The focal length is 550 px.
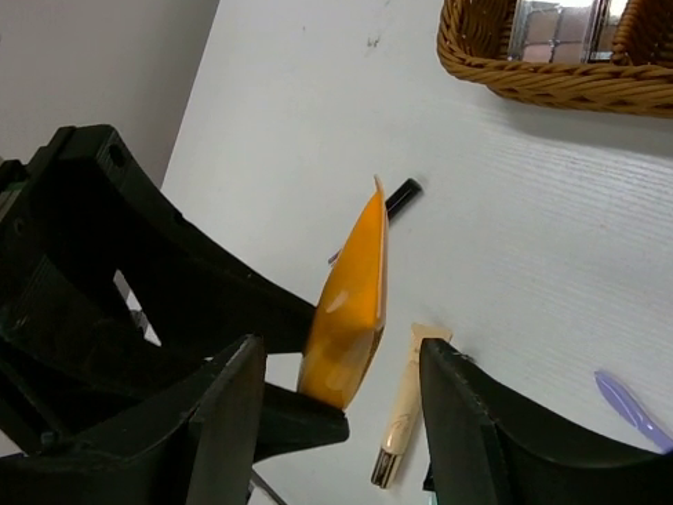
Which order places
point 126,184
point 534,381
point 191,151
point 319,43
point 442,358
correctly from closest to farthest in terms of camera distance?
point 442,358
point 126,184
point 534,381
point 319,43
point 191,151

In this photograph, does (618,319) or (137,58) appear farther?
(137,58)

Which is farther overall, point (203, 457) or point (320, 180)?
point (320, 180)

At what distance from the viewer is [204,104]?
0.67m

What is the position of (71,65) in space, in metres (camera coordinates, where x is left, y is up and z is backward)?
(0.323, 0.227, -0.665)

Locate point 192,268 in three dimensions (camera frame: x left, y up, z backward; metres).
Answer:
(0.052, -0.006, -0.195)

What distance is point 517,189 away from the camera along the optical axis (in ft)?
1.24

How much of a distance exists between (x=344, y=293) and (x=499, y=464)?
3.17 inches

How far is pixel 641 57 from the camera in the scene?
307mm

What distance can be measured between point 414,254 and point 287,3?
1.094 ft

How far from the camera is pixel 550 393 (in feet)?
1.12

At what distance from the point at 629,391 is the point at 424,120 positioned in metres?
0.25

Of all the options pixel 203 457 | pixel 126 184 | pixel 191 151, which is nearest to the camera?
pixel 203 457

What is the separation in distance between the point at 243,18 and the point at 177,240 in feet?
1.74

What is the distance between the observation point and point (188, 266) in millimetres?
195

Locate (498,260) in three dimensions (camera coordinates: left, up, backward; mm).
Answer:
(-113, -5, -380)

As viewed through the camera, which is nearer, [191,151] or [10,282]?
[10,282]

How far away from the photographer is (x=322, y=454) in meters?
0.46

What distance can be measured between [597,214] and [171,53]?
61.1 centimetres

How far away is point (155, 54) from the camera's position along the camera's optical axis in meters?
0.73

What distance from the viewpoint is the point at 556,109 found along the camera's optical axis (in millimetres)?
369

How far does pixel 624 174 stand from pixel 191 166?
19.36 inches

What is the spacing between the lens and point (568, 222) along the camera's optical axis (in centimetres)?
35.1
